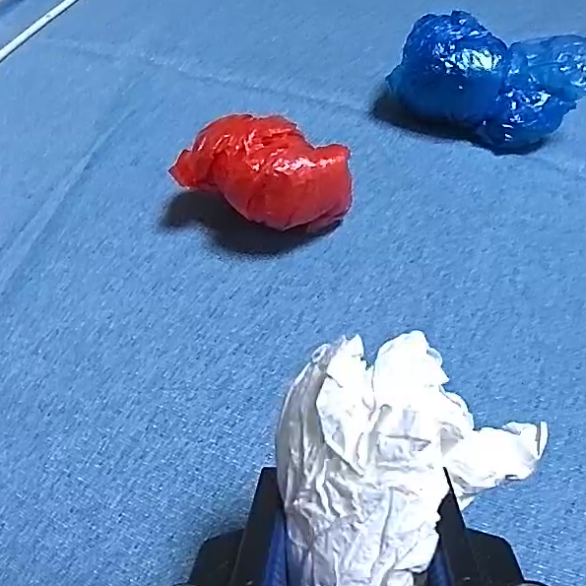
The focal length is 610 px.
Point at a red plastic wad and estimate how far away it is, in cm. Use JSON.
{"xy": [270, 173], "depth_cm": 24.9}
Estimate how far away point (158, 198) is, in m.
0.306
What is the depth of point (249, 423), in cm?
22.4
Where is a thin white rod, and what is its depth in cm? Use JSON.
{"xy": [23, 35], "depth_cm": 45.4}
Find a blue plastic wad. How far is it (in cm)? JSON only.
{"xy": [491, 78], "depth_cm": 31.0}
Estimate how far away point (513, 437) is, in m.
0.128
